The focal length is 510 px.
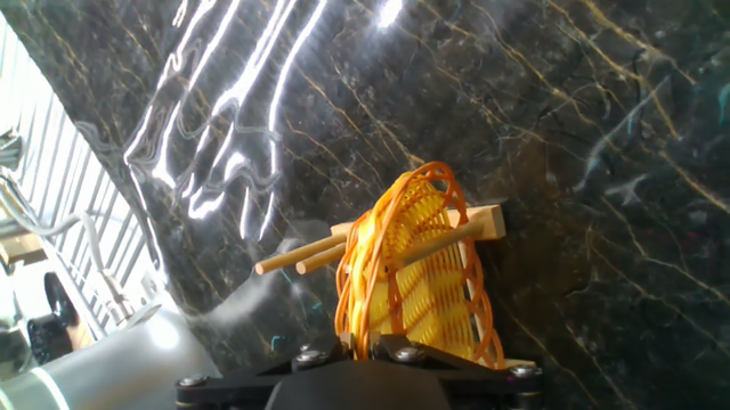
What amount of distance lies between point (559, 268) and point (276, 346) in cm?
33.4

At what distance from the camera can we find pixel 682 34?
268 mm

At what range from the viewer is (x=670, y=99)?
10.96 inches

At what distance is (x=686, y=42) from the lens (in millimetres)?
268

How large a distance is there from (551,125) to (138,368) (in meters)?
0.54

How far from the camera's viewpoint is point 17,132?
2.932ft

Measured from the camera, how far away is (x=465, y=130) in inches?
14.08

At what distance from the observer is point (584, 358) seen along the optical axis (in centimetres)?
34.2

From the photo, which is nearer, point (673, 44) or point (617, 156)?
point (673, 44)

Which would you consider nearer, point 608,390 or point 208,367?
point 608,390

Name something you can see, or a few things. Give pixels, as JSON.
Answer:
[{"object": "dish", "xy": [416, 268]}]

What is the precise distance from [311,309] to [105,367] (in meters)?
0.28

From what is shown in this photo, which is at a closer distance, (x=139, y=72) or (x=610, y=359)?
(x=610, y=359)

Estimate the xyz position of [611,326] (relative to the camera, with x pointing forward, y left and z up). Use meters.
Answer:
(0.326, -0.153, -0.079)

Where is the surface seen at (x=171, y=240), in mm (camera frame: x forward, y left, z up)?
(646, 246, -51)

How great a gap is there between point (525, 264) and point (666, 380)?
0.11 metres

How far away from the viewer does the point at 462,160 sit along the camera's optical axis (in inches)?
14.37

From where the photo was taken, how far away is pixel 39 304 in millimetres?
1244
